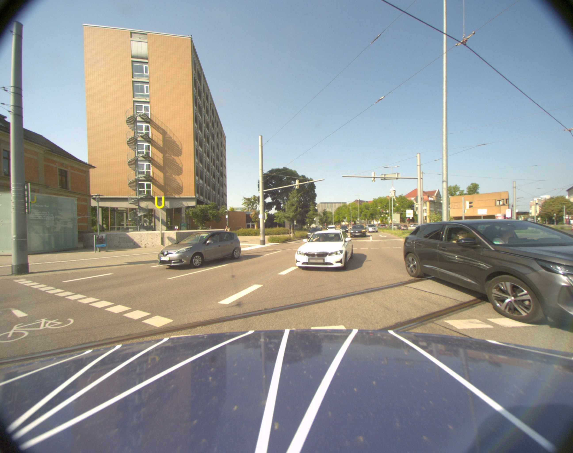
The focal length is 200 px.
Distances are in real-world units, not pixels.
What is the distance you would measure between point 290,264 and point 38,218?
18083 millimetres

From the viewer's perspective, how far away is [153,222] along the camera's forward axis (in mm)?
37668

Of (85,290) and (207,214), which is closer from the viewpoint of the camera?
(85,290)

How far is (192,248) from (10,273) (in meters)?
8.25

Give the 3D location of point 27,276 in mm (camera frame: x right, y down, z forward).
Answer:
(-10774, 1963, 8327)

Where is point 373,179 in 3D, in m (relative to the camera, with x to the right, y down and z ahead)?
(7.46, -4.28, 17.57)

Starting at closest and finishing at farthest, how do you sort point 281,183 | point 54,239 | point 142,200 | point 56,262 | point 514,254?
point 514,254
point 56,262
point 54,239
point 142,200
point 281,183

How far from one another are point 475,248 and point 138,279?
10550 millimetres

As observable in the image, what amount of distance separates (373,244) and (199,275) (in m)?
14.2

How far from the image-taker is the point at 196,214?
3716 centimetres

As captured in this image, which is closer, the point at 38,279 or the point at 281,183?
the point at 38,279

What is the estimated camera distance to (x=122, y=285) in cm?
678

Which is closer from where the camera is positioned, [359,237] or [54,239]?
[54,239]

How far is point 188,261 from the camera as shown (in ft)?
27.5

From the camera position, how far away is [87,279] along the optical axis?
7935 mm

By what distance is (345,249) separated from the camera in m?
7.95

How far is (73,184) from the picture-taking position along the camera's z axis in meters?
26.5

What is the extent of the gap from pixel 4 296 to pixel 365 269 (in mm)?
11523

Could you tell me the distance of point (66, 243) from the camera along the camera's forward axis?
15.7 meters

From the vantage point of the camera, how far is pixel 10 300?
17.9 feet

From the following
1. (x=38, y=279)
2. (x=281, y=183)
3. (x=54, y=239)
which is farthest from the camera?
(x=281, y=183)

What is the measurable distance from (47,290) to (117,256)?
7.83m

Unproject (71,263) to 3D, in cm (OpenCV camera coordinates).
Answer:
(-1198, 192, 1114)
